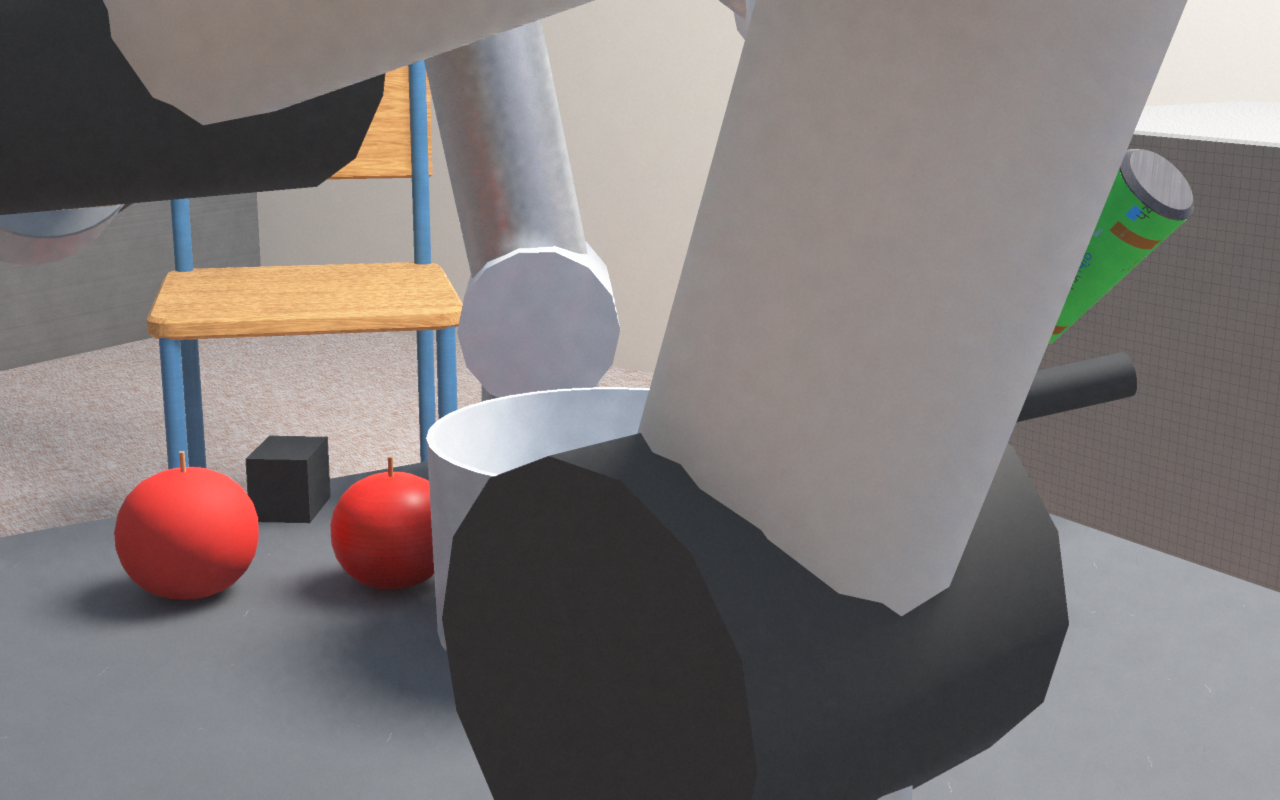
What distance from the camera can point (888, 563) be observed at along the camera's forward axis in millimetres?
316

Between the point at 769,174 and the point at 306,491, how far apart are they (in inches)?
25.06

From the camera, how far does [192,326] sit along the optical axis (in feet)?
7.036

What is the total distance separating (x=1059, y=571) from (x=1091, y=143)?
124 mm

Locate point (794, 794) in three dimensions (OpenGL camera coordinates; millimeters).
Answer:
(30, -78, -310)

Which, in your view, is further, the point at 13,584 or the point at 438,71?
the point at 438,71

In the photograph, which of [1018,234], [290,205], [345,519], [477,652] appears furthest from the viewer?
[290,205]

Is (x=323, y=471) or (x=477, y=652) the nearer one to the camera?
(x=477, y=652)

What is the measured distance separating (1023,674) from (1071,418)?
1599 mm

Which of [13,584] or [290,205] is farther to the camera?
[290,205]

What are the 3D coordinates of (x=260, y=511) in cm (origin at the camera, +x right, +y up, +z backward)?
(-21.5, -6.3, -88.8)

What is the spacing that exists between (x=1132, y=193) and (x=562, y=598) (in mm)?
655

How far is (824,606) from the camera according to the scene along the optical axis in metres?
0.312

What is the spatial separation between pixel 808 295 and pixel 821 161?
25 mm

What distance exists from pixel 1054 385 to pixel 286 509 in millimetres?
427

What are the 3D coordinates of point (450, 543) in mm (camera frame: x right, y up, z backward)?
(-83, -63, -691)

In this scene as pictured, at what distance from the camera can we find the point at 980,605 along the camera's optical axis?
34.4 centimetres

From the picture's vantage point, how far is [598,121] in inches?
147.67

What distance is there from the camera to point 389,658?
0.708 meters

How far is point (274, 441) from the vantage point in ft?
3.001

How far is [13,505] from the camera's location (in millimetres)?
2809

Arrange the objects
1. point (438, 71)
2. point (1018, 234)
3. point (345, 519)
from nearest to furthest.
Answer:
point (1018, 234), point (345, 519), point (438, 71)

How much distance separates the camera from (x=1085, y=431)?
1885mm
